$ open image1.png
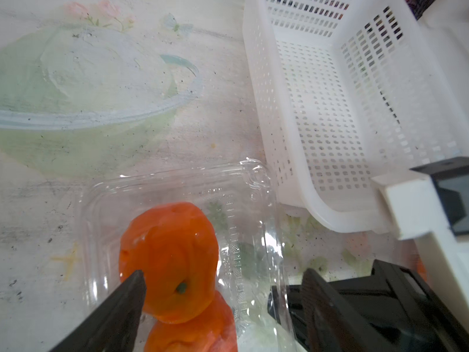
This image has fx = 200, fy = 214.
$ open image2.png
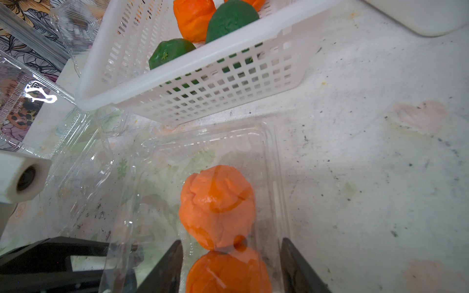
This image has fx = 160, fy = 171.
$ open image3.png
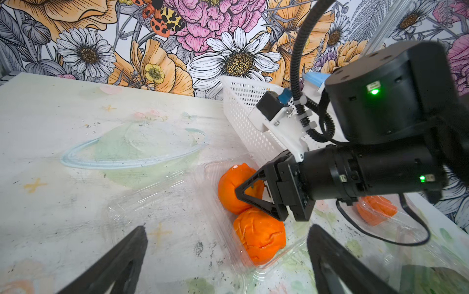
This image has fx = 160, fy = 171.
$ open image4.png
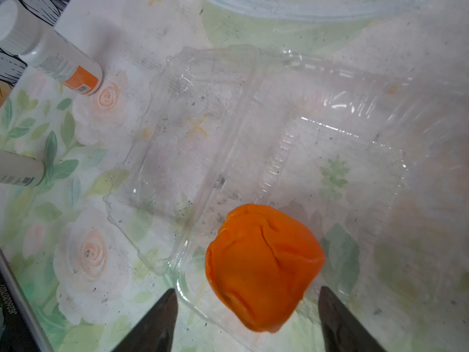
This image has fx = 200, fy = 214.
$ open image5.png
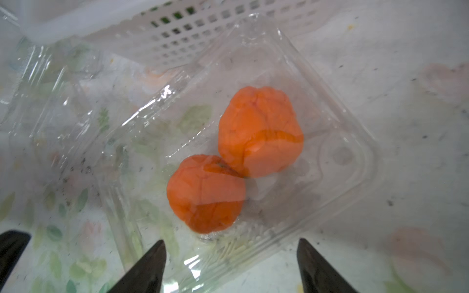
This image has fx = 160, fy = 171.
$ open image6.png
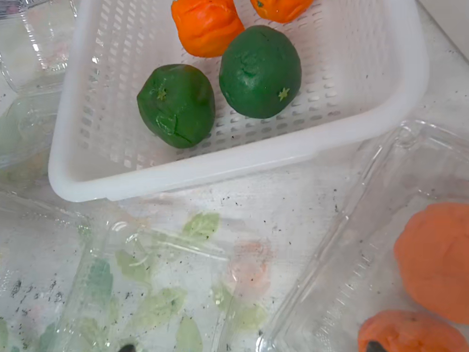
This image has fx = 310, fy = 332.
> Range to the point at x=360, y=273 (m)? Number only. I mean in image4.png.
0.140
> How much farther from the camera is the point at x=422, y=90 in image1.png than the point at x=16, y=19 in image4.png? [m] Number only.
0.106
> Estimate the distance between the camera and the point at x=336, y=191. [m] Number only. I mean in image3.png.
0.170
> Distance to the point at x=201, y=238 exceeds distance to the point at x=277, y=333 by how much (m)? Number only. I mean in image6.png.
0.053
